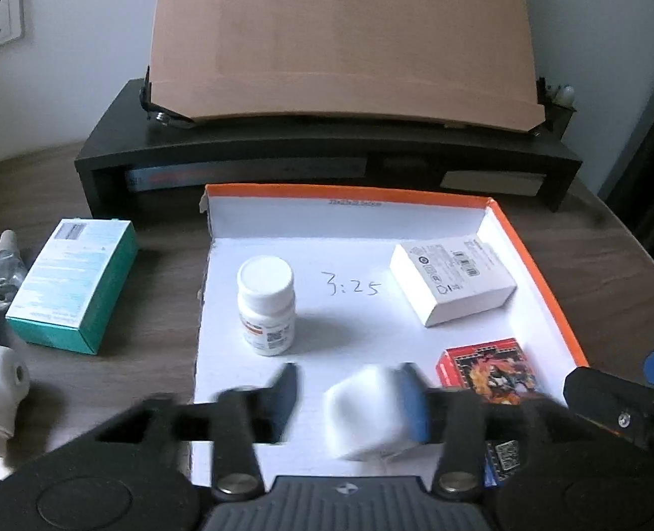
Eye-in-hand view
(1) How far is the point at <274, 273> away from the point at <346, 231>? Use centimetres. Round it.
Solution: approximately 12 cm
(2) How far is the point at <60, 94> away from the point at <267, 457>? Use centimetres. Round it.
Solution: approximately 50 cm
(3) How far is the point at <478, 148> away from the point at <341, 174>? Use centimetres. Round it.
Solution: approximately 14 cm
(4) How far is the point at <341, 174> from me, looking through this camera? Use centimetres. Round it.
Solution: approximately 37 cm
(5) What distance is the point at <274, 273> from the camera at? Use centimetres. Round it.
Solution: approximately 19 cm
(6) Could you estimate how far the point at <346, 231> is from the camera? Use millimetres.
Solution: approximately 302 mm
